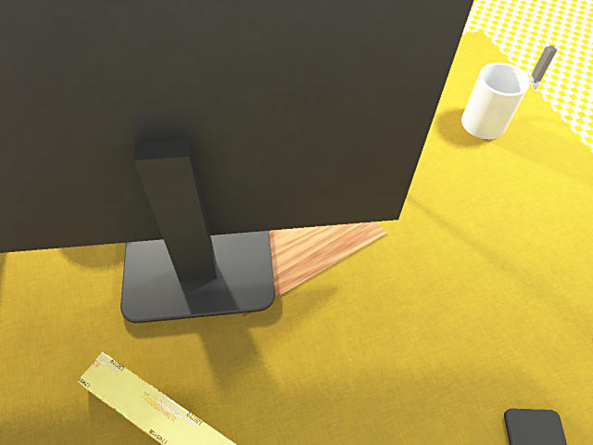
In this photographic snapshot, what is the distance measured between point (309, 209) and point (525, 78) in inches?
18.95

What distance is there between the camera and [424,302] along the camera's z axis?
2.417 feet

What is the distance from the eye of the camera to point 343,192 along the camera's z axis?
0.640m

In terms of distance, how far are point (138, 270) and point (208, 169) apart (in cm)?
25.2

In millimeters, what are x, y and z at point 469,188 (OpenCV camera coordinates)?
(295, -58, 857)

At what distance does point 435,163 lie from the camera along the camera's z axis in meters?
0.886

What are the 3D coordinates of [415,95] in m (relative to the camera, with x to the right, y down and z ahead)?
(0.122, -0.130, 0.514)

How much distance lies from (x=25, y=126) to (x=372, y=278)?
1.630 feet

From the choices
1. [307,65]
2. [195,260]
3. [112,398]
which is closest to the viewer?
[307,65]

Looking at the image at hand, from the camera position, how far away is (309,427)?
0.637 m

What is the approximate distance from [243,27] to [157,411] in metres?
0.448

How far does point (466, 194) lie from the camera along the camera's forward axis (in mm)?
850

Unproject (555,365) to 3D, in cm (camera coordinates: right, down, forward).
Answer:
(35.5, 19.6, 68.9)

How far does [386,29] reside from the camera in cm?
44.4

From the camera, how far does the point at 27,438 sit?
2.039 ft

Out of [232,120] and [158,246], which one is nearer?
[232,120]

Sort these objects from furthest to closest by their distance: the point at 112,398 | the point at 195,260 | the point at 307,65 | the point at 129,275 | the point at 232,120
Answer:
the point at 129,275 → the point at 195,260 → the point at 112,398 → the point at 232,120 → the point at 307,65

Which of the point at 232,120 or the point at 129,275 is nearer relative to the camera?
the point at 232,120

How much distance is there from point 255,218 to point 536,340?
0.432 metres

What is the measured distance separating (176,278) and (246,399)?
201mm

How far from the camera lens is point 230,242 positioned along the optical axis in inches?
30.41

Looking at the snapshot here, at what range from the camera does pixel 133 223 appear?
64.5 cm

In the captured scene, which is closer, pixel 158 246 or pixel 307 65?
pixel 307 65
